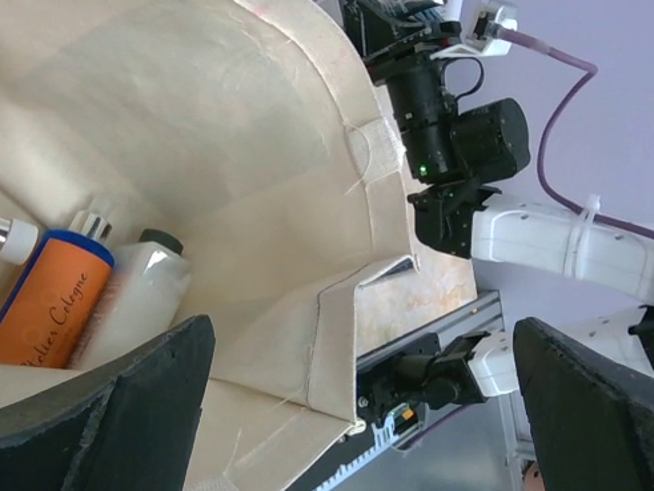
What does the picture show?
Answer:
A gripper's dark fingers are over an open cream-coloured fabric container holding some bottles, with black-and-white robot arms visible on the right.
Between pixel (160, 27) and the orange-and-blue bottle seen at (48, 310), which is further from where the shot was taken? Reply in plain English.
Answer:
Comparing the orange-and-blue bottle seen at (48, 310) with pixel (160, 27), the object at greater depth is the orange-and-blue bottle seen at (48, 310).
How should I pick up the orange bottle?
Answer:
Grip it gently around its body and lift it clear of the bottles beside it, without pressing on its top.
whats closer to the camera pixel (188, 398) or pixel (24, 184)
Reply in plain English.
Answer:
Of pixel (188, 398) and pixel (24, 184), nearest the camera position is pixel (188, 398).
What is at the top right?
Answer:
It's a black-and-white robot arm with a purple cable.
